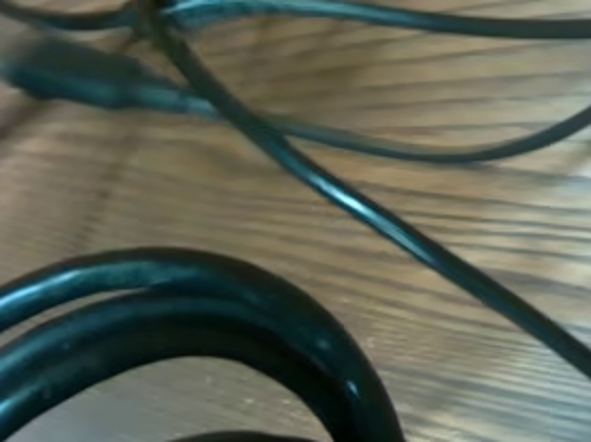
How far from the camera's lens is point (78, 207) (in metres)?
0.309

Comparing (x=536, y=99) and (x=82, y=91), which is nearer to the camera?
(x=536, y=99)

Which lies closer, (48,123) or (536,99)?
(536,99)

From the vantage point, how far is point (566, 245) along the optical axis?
0.188m

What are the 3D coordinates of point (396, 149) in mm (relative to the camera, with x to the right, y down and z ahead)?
(33, -23, 221)

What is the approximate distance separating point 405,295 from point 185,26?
13.5 cm

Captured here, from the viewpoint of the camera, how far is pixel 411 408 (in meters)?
0.216

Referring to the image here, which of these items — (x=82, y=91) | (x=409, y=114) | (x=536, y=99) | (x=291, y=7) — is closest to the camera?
(x=536, y=99)

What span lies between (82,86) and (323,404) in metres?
0.250

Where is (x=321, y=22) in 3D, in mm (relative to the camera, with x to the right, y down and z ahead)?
(10, -67, 239)

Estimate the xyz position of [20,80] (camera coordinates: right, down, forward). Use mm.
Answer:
(-120, -62, 333)

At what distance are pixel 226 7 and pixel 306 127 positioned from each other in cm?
5.9

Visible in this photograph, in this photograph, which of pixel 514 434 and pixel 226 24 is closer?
pixel 514 434

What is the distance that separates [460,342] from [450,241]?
3.1 centimetres

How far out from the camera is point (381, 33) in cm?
22.5

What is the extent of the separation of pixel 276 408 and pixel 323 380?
0.539 feet

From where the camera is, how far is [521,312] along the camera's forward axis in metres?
0.191

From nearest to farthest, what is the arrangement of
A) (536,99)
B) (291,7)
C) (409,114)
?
(536,99)
(409,114)
(291,7)

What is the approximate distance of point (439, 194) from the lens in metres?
0.211

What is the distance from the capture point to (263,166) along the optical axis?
0.252 meters

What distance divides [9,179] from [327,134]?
0.171 meters

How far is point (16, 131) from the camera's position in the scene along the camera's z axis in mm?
334

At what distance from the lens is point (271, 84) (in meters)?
0.250
